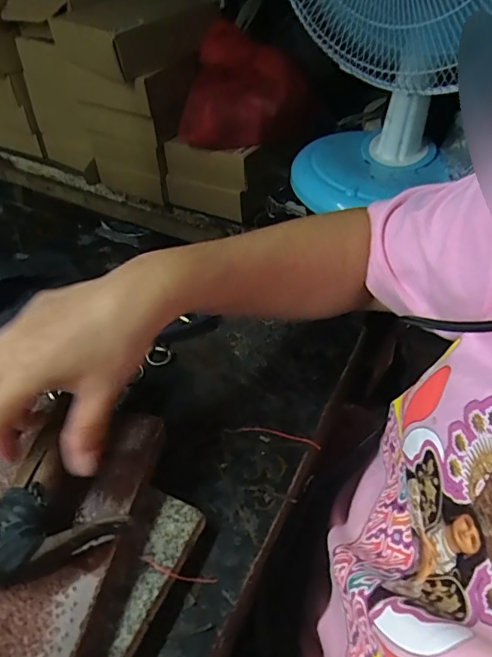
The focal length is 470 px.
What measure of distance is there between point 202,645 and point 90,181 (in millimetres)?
1080

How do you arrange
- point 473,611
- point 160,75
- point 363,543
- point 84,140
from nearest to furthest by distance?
point 473,611
point 363,543
point 160,75
point 84,140

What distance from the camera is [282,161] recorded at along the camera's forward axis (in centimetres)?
100.4

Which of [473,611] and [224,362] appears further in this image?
[224,362]

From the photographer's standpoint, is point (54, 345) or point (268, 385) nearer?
point (54, 345)

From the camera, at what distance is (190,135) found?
36.89 inches

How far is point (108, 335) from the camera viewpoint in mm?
274

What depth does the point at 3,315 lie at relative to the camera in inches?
17.37

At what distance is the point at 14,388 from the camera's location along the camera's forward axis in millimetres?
263

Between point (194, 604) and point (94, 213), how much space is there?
44.92 inches

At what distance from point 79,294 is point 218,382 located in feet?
0.523

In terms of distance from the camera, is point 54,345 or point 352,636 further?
point 352,636

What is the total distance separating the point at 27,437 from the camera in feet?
1.072

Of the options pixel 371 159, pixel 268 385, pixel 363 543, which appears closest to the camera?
pixel 363 543

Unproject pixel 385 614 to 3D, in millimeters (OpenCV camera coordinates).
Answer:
(73, 149, 246)

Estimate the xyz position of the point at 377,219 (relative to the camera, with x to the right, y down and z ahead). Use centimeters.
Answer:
(10.0, -8.3, 35.9)

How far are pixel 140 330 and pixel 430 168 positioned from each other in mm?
662

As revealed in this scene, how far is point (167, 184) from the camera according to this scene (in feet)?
3.399

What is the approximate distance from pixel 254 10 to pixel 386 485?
1.596m

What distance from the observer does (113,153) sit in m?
1.067

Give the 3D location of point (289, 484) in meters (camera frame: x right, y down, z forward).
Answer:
(0.032, 0.114, 0.346)

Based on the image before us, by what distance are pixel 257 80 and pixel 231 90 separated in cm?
6.3

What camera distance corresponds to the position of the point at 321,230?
350 millimetres
